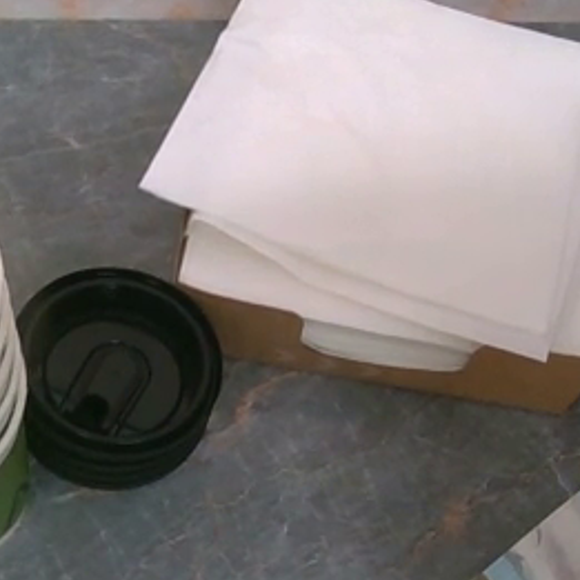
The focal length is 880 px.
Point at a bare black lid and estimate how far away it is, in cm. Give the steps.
Position in the image: (121, 378)
Endpoints: (116, 271), (130, 488)
Size in pixels = √((130 − 116)² + (488 − 271)²) = 217 px
True size ≈ 9.6 cm
Depth = focal length × true size / size in pixels = 880 × 9.6 / 217 = 38.9 cm
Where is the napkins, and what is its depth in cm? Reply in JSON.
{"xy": [403, 141], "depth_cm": 44.4}
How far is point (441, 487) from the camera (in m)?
0.424
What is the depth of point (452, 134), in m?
0.451
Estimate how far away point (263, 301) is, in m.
0.394
